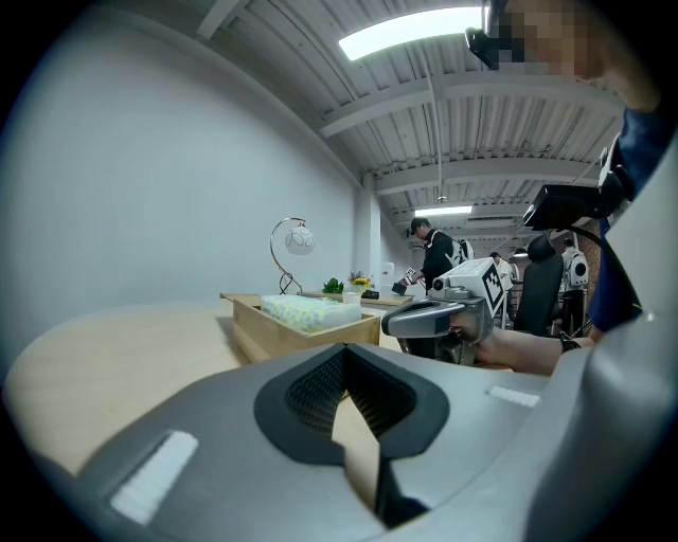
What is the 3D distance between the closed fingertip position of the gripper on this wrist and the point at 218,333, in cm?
35.2

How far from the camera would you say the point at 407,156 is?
234.9cm

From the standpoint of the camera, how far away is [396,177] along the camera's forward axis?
2747mm

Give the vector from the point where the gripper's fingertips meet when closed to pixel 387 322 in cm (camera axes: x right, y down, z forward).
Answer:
(4.8, 1.3, 8.0)

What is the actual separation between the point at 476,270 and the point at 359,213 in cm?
281.0

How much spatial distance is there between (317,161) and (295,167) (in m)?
0.46

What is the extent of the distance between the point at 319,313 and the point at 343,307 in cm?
3.7

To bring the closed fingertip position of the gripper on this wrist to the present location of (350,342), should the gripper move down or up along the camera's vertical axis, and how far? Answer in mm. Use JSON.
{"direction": "down", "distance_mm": 24}

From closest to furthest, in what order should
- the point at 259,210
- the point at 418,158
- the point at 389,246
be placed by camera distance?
the point at 259,210 → the point at 418,158 → the point at 389,246

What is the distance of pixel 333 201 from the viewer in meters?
2.14

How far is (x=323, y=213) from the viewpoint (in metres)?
1.97

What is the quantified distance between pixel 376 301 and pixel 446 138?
2.70 m

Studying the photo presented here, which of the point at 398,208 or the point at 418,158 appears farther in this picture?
the point at 398,208

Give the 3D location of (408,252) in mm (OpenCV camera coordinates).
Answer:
(2181, -554, 5017)

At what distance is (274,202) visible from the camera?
4.445 ft

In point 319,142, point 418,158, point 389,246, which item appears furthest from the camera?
point 389,246

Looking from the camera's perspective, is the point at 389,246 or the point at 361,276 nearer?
the point at 361,276

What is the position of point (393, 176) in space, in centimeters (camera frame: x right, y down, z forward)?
(100.5, -181.4, 278.5)

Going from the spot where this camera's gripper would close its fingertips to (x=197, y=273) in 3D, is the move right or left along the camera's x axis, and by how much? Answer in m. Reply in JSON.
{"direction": "left", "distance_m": 0.956}

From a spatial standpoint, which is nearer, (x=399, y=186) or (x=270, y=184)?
(x=270, y=184)

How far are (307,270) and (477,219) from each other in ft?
16.54

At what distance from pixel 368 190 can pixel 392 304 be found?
7.909 feet

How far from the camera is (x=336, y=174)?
2206 mm

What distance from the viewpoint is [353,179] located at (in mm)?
2512

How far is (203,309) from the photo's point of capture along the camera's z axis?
48.0cm

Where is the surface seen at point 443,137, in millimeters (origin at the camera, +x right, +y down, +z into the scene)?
(1544, -2019, 1780)

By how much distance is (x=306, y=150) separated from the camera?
1651 millimetres
